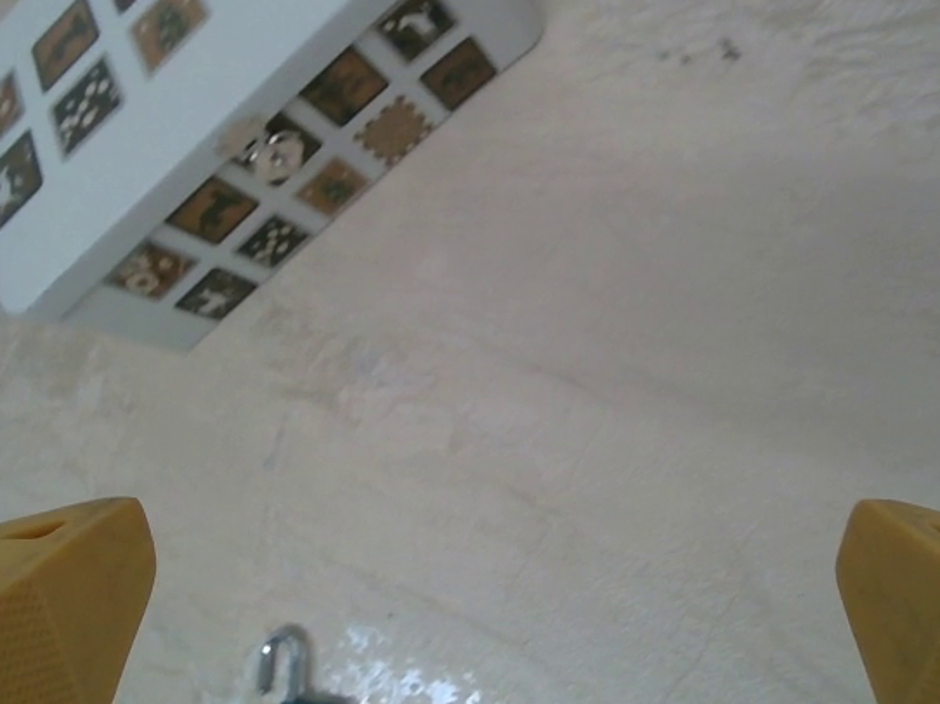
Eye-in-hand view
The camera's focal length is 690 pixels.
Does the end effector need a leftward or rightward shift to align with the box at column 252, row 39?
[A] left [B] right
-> [A] left
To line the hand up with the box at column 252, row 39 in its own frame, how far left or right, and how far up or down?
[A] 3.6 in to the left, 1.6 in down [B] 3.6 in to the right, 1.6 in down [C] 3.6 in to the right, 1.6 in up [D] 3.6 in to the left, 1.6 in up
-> [D] 3.6 in to the left, 1.6 in up
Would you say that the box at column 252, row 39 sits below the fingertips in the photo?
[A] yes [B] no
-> [B] no
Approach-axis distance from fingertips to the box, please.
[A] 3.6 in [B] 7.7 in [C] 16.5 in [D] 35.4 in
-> [B] 7.7 in
